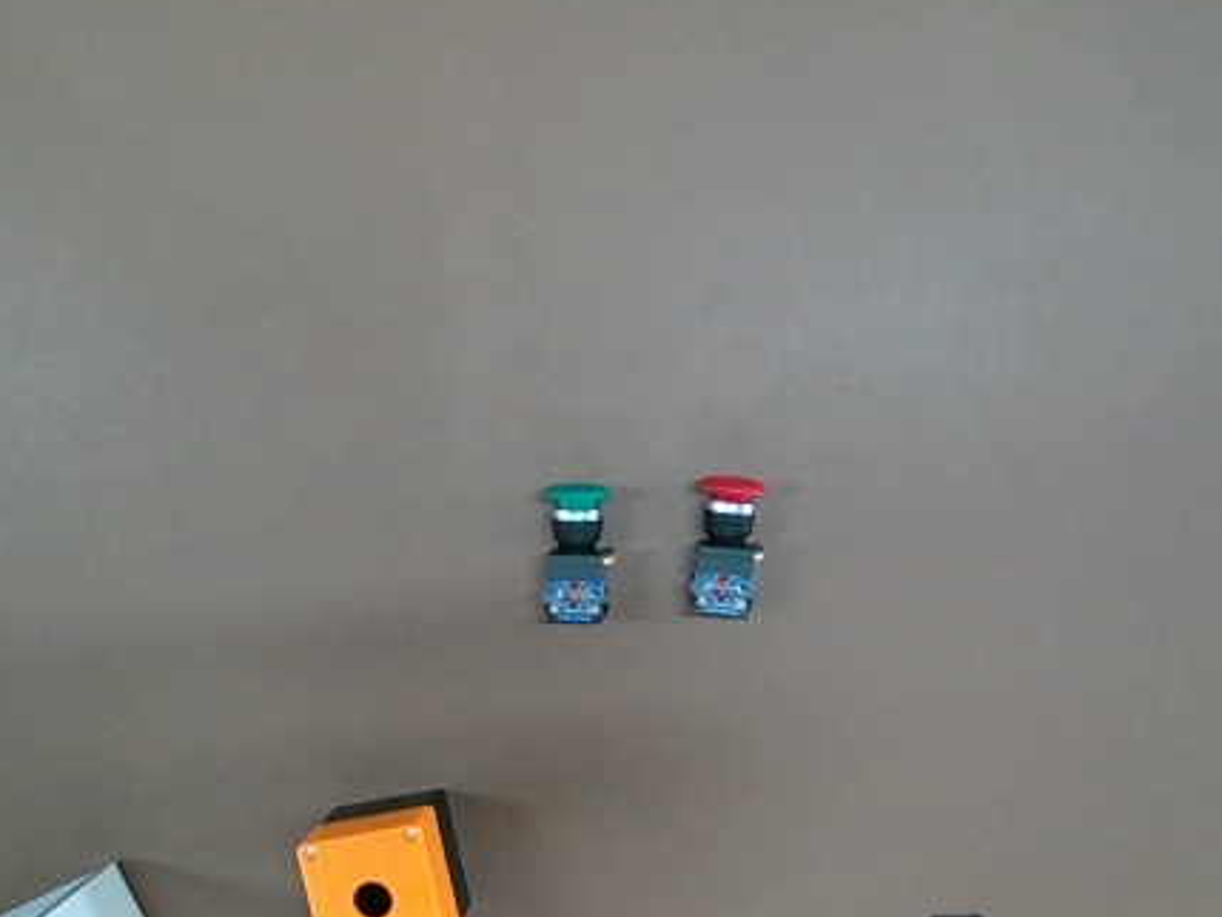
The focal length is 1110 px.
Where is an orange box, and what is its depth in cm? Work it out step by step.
Location: (383, 867)
Edge pixels: (310, 901), (460, 866)
Span in the image = √((460 - 310)² + (901 - 866)²) = 154 px
Actual span ≈ 8.5 cm
Distance from the camera = focal length · actual span / span in the image = 1110 · 8.5 / 154 = 61.3 cm
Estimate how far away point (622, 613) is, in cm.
66.1
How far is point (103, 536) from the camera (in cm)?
66.2
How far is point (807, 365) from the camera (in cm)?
64.4
